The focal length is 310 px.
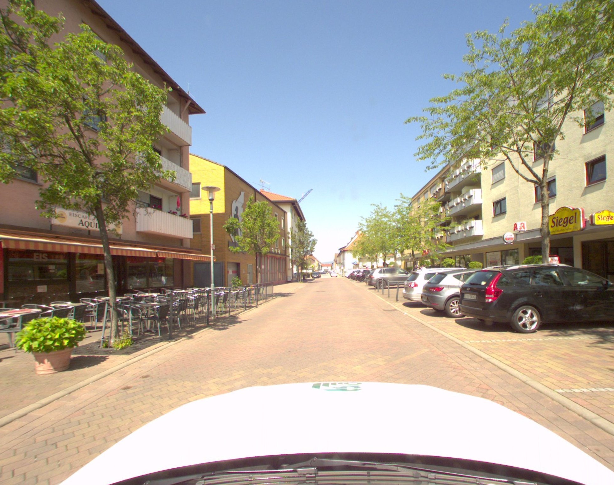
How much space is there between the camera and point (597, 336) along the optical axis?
18.4 ft

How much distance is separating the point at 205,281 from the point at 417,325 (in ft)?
66.3

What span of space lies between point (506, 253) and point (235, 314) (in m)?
21.8

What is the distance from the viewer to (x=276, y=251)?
3913 cm

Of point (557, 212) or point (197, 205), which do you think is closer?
point (557, 212)

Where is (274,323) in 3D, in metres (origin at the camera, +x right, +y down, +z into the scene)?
(-0.95, 2.41, 9.17)

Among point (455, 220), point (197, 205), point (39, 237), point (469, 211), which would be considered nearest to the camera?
point (39, 237)

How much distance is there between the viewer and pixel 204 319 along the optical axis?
1050 centimetres

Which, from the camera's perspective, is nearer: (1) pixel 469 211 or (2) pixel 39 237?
(2) pixel 39 237

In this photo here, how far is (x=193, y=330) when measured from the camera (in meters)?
8.62

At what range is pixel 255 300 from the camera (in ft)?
48.4

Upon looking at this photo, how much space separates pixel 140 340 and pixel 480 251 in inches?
1067

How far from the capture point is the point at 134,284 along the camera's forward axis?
17462 mm

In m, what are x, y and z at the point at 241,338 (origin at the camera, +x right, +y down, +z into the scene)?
(-1.51, 2.24, 7.20)

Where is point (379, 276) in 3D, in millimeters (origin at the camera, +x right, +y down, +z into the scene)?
(5453, 2518, 22419)

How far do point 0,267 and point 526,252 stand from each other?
1025 inches

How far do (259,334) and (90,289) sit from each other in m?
11.4

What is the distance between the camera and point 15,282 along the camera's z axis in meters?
10.5

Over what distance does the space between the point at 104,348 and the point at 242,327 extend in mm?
3306

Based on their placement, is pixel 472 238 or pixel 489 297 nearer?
pixel 489 297

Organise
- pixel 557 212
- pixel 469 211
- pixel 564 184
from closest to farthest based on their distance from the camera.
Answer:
pixel 557 212
pixel 564 184
pixel 469 211

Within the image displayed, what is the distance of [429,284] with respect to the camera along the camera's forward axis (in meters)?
9.38

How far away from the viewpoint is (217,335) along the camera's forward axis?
25.5 feet
